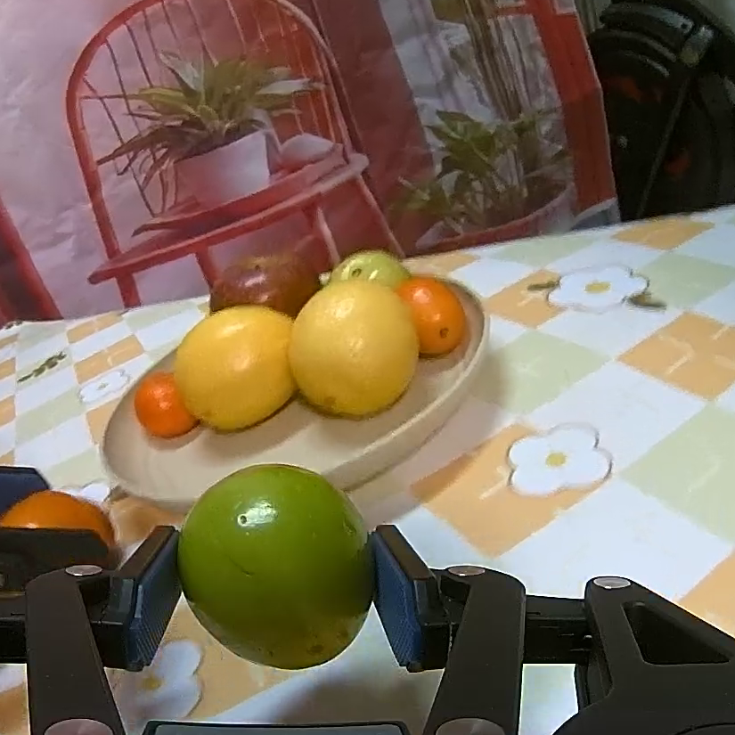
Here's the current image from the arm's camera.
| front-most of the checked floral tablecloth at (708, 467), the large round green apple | the large round green apple |
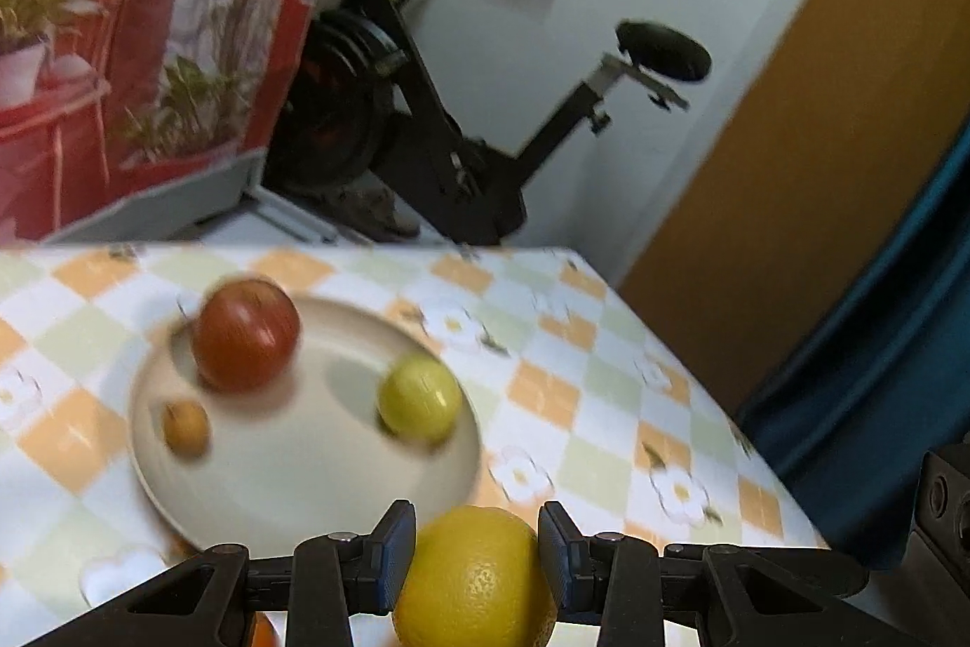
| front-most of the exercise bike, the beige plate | the beige plate |
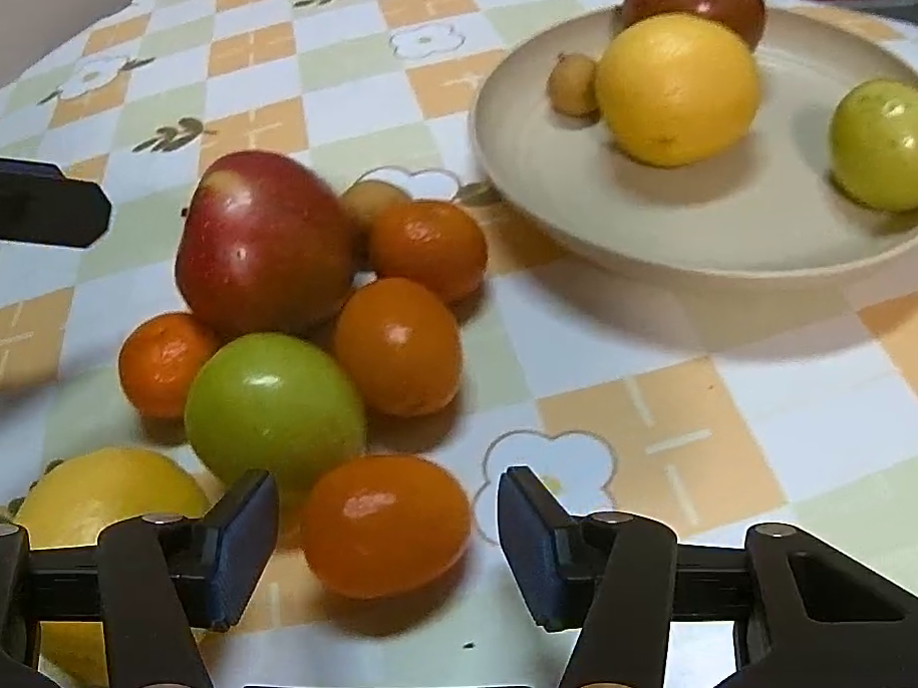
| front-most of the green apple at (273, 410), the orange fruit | the orange fruit |
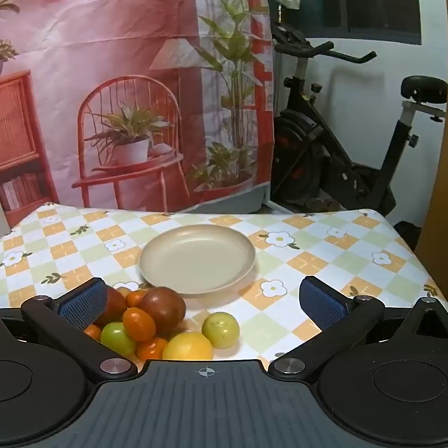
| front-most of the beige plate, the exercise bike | the beige plate |
